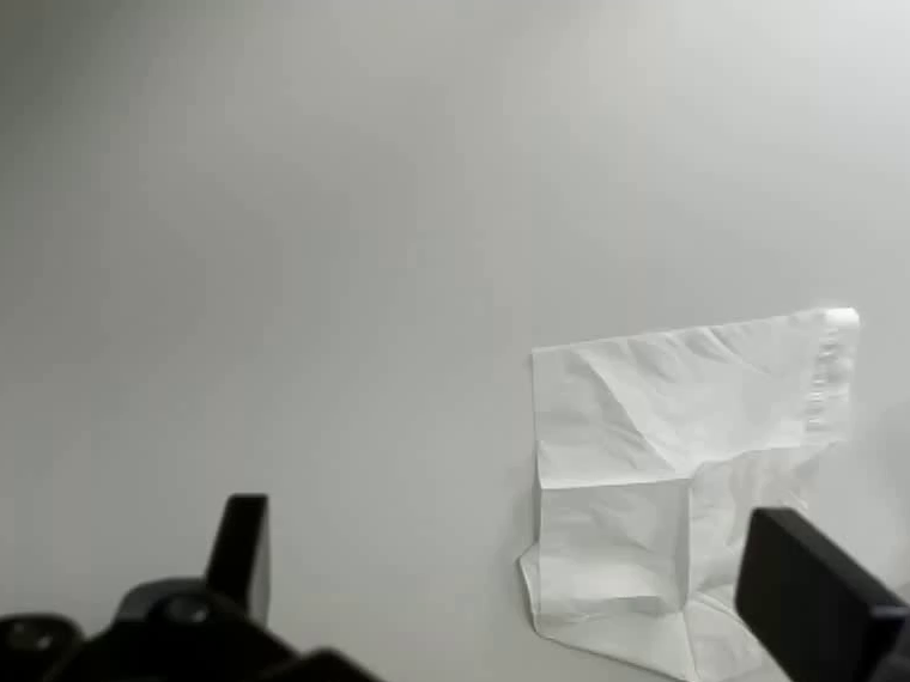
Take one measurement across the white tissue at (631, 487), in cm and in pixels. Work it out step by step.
Physical size ≈ 19.1 cm
Endpoints: (539, 482), (803, 499)
Size in pixels = sqrt((803 - 539)^2 + (499 - 482)^2) = 265 px
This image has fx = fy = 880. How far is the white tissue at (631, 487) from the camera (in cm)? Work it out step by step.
Depth = focal length * physical size / size in pixels = 880 * 19.1 / 265 = 63.4 cm
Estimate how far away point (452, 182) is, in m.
0.533
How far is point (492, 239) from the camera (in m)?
0.546
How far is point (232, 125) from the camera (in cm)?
51.4
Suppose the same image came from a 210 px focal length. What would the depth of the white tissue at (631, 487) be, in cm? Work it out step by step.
Depth = focal length * physical size / size in pixels = 210 * 19.1 / 265 = 15.1 cm
